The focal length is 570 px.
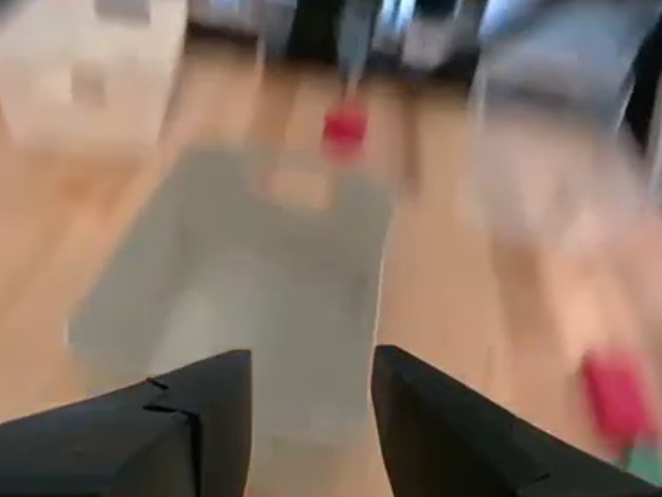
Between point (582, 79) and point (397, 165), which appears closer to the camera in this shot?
point (397, 165)

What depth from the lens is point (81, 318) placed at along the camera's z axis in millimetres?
235

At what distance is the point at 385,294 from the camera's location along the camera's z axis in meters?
0.409

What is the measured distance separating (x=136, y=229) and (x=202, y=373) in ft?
0.733

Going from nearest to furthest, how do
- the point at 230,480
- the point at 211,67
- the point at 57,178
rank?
the point at 230,480 → the point at 57,178 → the point at 211,67

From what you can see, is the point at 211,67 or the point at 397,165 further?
the point at 211,67

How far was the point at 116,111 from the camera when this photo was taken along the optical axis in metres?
0.438

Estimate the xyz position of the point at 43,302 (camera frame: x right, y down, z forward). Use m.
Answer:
(-0.180, 0.034, 0.335)

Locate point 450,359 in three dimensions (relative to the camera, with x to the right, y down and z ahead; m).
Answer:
(0.075, 0.072, 0.376)

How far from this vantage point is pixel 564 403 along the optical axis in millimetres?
368

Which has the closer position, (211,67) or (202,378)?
(202,378)

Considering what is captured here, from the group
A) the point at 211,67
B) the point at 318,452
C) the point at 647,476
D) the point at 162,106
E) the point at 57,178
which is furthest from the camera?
the point at 211,67

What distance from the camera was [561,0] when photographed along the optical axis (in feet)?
2.036

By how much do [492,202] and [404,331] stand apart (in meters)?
0.194

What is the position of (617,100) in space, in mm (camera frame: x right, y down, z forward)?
(279, -145, 604)

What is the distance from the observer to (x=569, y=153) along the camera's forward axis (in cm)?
62.1

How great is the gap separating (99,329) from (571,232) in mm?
413

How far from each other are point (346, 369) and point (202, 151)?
0.164m

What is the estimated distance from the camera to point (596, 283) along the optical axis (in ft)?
1.540

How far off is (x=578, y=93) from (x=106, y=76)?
462mm

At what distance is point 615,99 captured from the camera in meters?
0.605

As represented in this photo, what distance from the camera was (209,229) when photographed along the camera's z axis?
0.396m

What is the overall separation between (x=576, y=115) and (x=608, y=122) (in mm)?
30
